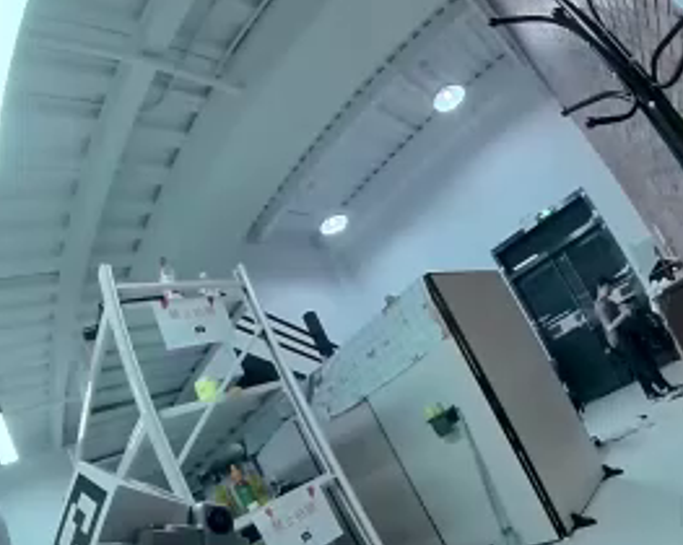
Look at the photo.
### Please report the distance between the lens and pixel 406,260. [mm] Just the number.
6927

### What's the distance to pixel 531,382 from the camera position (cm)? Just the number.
227.5

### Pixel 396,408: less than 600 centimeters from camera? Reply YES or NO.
YES

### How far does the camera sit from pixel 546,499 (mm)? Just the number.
1706

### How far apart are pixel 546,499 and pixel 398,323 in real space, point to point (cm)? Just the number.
140.8

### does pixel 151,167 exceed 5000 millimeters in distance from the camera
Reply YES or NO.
NO

